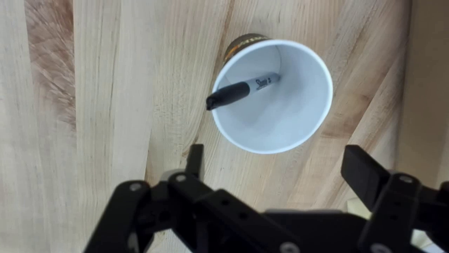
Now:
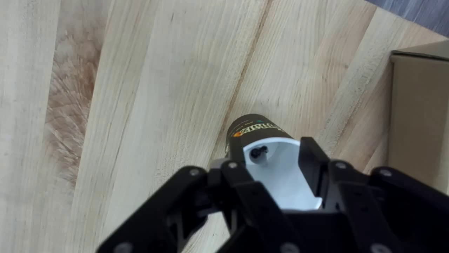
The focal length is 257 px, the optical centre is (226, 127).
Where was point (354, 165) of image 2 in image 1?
[366, 86]
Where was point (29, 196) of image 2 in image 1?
[34, 141]
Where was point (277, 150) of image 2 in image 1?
[281, 72]
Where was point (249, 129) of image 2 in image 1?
[245, 43]
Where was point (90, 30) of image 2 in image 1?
out of view
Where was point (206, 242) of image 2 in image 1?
[215, 177]
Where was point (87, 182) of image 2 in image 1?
[87, 123]
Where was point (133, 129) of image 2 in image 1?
[123, 61]
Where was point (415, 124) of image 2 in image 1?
[438, 26]
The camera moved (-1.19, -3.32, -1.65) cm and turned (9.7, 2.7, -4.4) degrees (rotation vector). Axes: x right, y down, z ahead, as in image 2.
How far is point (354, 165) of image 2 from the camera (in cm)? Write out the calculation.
Match in image 1: (366, 86)
Lens distortion: small
With the camera's turn undone = (366, 86) rotated by (-9.7, -2.7, 4.4) degrees = (350, 140)
Disparity in y = 140 - 165 = -25 px
Pixels from centre = 140 - 127 = 13 px
Depth = (focal length * move down - pixels from centre * move ahead) / disparity = (257 * (-3.32) - 13 * (-1.65)) / (-25) = (-853.24 - (-21.45)) / (-25) = -831.79 / (-25) = 33.3 cm
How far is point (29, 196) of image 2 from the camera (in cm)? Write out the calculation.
Match in image 1: (34, 141)
Lens distortion: small
With the camera's turn undone = (34, 141) rotated by (-9.7, -2.7, 4.4) degrees = (8, 171)
Disparity in y = 171 - 196 = -25 px
Pixels from centre = 171 - 127 = 44 px
Depth = (focal length * move down - pixels from centre * move ahead) / disparity = (257 * (-3.32) - 44 * (-1.65)) / (-25) = (-853.24 - (-72.6)) / (-25) = -780.64 / (-25) = 31.2 cm
